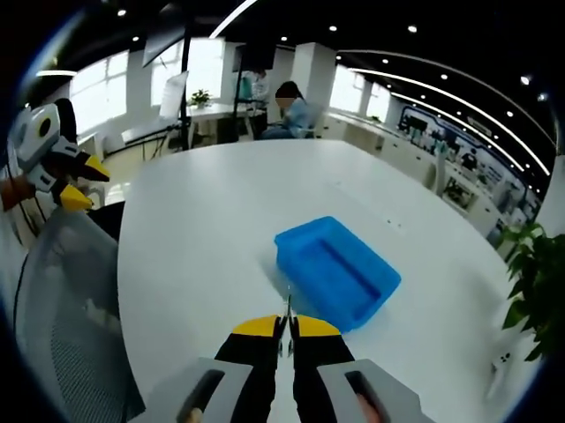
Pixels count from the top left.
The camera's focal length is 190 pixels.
Input: Which has the lower depth value, the surface at <305, 82> or the surface at <265, 290>?
Output: Of the two, the surface at <305, 82> and the surface at <265, 290>, the one nearest the camera is the surface at <265, 290>.
Input: How far does the camera sit from the surface at <137, 272>? [cm]
Output: The image puts the surface at <137, 272> at a depth of 23.0 cm.
Input: What distance is there between the surface at <168, 146> and the surface at <309, 144>? [cm]
Output: The 3D distance between the surface at <168, 146> and the surface at <309, 144> comes to 184.3 cm.
Input: does the surface at <124, 215> exceed 18 cm in distance from the camera
Answer yes or no.
Output: Yes
Input: how far away is the surface at <168, 146> from the camera in this shot
[cm]
Output: The camera is separated from the surface at <168, 146> by 178.0 cm.
Input: Depth estimate for the surface at <309, 144>, please. [cm]
Output: In camera coordinates, the surface at <309, 144> has a depth of 88.9 cm.
Input: distance between the surface at <137, 272> and the surface at <295, 189>? [cm]
Output: The segment joining the surface at <137, 272> and the surface at <295, 189> has a length of 41.8 cm.
